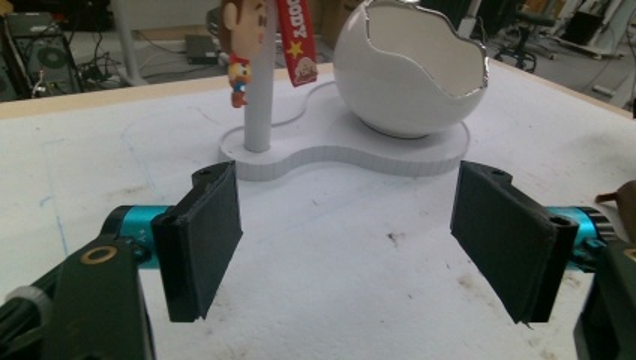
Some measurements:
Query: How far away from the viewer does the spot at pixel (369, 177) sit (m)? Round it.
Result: The depth is 0.27 metres.
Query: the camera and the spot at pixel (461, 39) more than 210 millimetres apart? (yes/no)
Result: yes
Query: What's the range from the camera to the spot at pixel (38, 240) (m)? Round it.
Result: I'd say 0.18 metres.
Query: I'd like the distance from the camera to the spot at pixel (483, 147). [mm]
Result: Its depth is about 333 millimetres.
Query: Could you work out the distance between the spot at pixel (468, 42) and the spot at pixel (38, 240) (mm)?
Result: Best guess: 361 millimetres.
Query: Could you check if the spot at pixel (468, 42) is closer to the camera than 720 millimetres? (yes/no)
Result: yes
